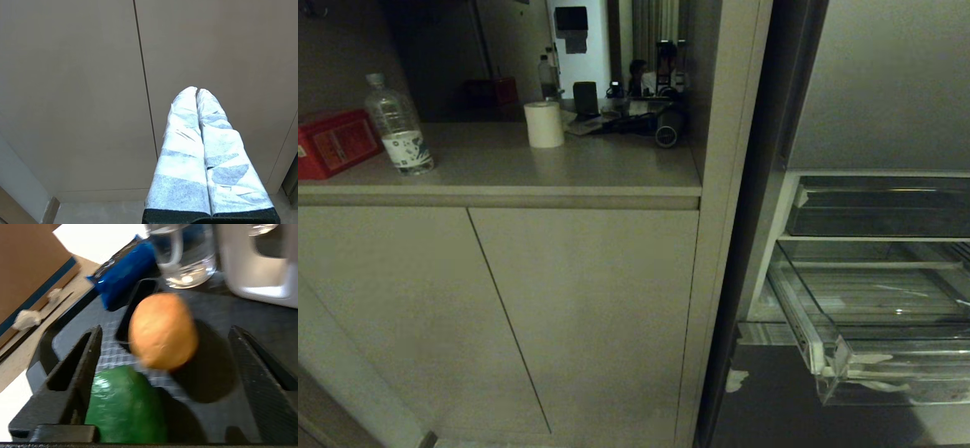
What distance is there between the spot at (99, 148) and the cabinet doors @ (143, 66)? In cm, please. 36.6
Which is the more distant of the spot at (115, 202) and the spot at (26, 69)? spot at (115, 202)
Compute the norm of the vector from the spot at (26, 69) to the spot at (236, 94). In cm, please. 55.2
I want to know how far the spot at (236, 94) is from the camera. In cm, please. 68.8
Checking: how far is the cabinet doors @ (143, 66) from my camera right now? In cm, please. 63.3
